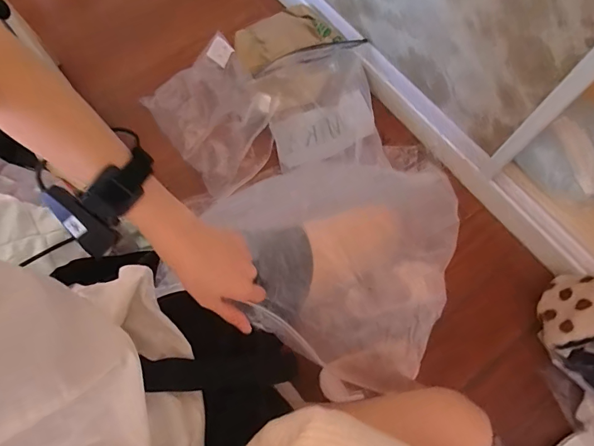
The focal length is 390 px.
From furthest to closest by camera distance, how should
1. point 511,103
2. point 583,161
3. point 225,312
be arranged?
point 583,161
point 511,103
point 225,312

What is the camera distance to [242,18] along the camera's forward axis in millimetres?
1298

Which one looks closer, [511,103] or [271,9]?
[511,103]

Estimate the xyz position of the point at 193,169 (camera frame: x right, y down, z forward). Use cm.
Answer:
(-26.9, -13.9, 101.6)

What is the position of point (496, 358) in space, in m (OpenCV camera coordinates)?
(0.484, 0.329, 0.953)

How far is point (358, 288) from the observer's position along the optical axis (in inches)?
20.13

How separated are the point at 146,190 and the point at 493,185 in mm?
943

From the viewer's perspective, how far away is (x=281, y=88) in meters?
1.041

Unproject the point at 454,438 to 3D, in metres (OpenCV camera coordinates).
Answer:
(0.174, 0.237, 0.432)

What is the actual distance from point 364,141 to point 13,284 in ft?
2.873

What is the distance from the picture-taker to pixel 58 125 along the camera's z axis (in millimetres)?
306

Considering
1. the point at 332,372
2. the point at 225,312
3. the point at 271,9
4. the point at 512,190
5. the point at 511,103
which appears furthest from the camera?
the point at 271,9

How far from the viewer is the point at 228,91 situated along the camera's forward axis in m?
1.074

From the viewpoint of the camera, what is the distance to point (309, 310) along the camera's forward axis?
492mm

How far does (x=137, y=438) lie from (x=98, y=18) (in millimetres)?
1442

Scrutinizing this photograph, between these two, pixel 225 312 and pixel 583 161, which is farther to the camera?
pixel 583 161

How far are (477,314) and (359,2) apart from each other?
2.732 ft

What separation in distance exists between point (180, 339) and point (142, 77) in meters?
1.004

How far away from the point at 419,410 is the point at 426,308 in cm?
13.1

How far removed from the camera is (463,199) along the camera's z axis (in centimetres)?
105.6

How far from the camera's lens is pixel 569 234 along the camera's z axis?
0.972m

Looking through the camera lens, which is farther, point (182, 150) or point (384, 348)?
point (182, 150)

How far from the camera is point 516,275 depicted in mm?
982
